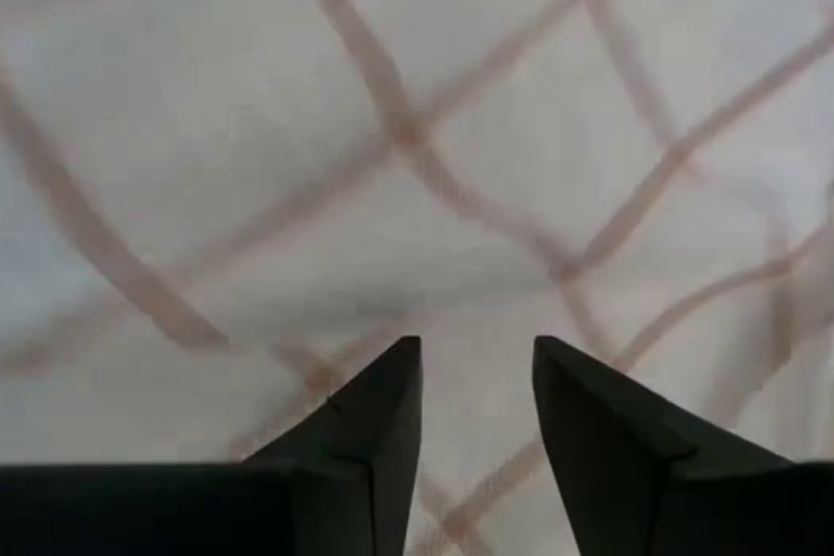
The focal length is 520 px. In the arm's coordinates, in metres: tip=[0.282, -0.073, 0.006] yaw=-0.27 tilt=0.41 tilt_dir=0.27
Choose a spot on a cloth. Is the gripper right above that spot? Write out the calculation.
Cloth: pixel (270, 175)
Spot straight below the gripper: (457, 346)
Gap right in the picture ≈ -0.041 m
Gap up in the picture ≈ 0.040 m
Picture right, in the arm's axes = (cos(yaw), sin(yaw)) = (cos(-0.27), sin(-0.27)) = (0.964, -0.267)
Picture up, in the arm's axes = (-sin(yaw), cos(yaw)) = (0.267, 0.964)
Move = gap right × picture right + gap up × picture up = -0.041 × (0.964, -0.267) + 0.040 × (0.267, 0.964) = (-0.029, 0.050) m
Goal = tip + move = (0.282, -0.073) + (-0.029, 0.050) = (0.253, -0.023) m
Distance to move = √((-0.029)² + 0.050²) = 0.058 m
Lined up (within 0.02 m)? 0.058 ≥ 0.02, so no
